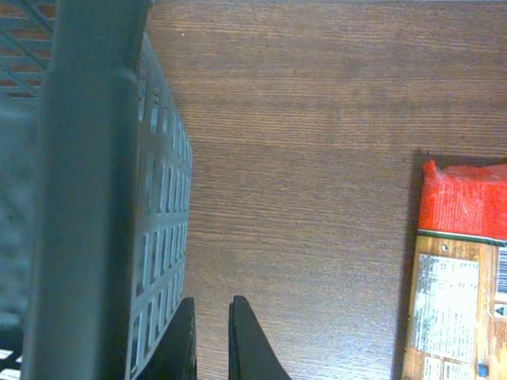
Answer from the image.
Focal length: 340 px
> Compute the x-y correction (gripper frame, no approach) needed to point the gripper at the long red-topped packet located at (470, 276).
Go 20.3 cm right and 10.8 cm down.
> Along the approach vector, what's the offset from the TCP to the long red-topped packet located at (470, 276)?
Roughly 15.1 cm ahead of the tips.
